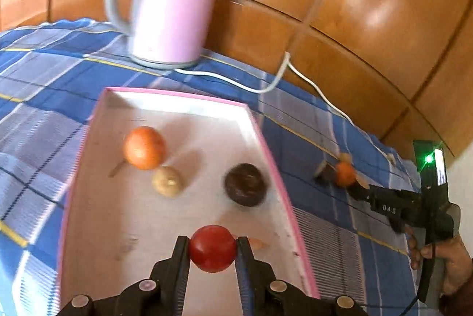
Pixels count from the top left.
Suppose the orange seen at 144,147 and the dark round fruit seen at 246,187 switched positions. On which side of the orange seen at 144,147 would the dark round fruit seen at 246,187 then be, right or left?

Left.

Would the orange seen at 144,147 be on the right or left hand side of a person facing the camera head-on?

Right.

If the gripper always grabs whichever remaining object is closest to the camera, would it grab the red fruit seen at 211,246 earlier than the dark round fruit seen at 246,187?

Yes.

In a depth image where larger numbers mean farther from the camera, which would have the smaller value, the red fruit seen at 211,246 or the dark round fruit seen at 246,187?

The red fruit.

